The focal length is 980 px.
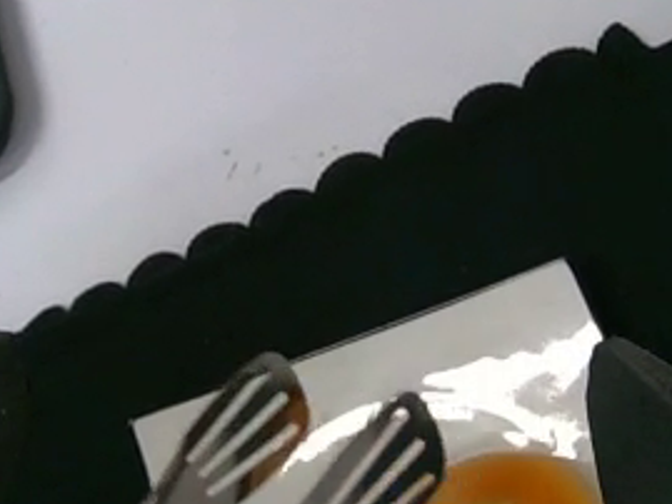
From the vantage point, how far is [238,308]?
477mm

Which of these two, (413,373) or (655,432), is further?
(413,373)

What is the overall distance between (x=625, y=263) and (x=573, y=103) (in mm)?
83

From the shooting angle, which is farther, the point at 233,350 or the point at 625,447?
the point at 233,350

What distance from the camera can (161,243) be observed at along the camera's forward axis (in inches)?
20.10

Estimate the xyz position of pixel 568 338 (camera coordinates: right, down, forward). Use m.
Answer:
(0.097, 0.036, 0.409)

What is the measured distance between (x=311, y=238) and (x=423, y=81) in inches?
3.87

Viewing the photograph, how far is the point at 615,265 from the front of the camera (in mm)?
425

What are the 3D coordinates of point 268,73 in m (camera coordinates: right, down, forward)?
(-0.036, -0.096, 0.524)

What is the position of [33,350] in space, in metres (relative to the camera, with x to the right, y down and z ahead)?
(-0.157, 0.051, 0.508)

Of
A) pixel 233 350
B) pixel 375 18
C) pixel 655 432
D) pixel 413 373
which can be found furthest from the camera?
pixel 375 18

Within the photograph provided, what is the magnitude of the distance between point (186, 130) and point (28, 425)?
173 mm

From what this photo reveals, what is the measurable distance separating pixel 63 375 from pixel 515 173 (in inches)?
9.69

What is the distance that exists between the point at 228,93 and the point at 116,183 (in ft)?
0.256

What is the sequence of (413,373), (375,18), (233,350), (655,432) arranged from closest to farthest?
(655,432)
(413,373)
(233,350)
(375,18)

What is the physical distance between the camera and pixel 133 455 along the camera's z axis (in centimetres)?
46.8

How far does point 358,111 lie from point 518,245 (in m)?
0.114

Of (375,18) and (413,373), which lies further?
(375,18)

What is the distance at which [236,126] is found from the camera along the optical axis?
20.45 inches

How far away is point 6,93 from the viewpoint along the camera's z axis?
0.558 meters

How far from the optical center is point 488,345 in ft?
1.381

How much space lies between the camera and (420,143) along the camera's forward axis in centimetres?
47.8

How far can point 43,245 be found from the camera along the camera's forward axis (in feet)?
1.750
